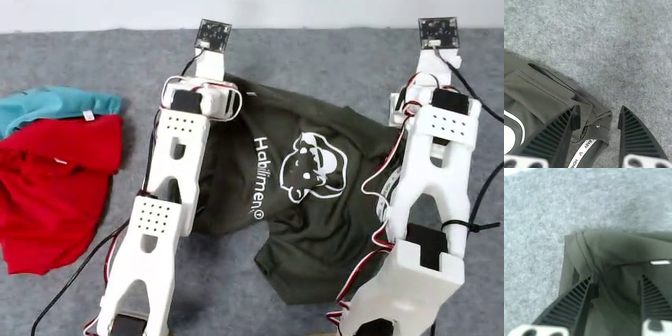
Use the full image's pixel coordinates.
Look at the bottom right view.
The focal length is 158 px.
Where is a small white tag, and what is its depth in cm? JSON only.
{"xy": [660, 262], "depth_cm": 15.2}
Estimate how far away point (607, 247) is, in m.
0.15
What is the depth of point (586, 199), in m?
0.19
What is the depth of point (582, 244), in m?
0.16
